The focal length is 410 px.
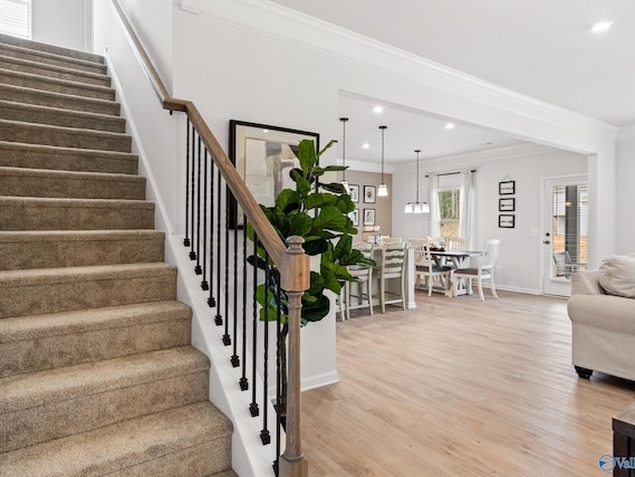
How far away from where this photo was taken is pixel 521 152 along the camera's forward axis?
308 inches

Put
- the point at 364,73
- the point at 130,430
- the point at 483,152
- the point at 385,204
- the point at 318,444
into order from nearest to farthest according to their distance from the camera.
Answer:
the point at 130,430 → the point at 318,444 → the point at 364,73 → the point at 483,152 → the point at 385,204

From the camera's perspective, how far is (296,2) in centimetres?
290

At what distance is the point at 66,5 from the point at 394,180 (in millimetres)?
7316

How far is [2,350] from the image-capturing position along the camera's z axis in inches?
63.5

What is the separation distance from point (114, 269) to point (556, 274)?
7495mm

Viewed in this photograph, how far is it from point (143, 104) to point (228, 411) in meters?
2.35

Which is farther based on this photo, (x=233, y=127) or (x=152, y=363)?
(x=233, y=127)

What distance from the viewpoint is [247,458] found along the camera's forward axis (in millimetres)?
1564

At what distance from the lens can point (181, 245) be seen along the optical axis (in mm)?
2392

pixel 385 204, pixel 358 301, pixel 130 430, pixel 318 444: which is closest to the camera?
pixel 130 430

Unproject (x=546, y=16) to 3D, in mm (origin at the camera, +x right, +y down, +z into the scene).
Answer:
(1693, -1647, 3110)

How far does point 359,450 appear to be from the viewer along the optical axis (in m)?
2.29

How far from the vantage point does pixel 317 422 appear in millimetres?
2597

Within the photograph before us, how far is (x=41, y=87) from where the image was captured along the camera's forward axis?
3393 millimetres

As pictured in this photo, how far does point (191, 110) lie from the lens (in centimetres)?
227

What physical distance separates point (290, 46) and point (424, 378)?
2792 mm

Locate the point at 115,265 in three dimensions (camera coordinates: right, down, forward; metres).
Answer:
(-1.14, 0.15, 2.29)

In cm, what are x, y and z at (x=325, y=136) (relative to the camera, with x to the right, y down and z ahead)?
(6, -80, 323)

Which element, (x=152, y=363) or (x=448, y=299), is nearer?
(x=152, y=363)

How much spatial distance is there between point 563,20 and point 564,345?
307 cm

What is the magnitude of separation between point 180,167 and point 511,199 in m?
7.19

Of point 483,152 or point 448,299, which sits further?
point 483,152
